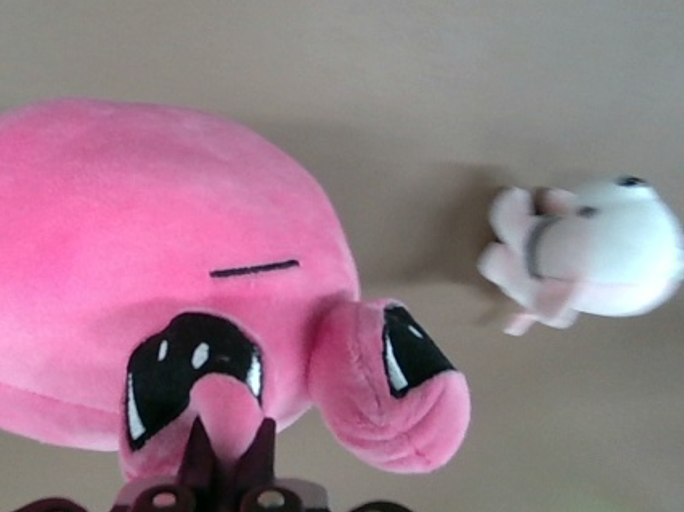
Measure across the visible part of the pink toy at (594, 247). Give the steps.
Actual size ~ 18.7 cm
Edges: (479, 268), (683, 232)
Size in the image = sqrt((683 - 479)**2 + (268 - 232)**2) = 207 px
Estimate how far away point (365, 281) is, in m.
0.597
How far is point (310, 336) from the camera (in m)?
0.212
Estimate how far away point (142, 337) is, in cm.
19.0
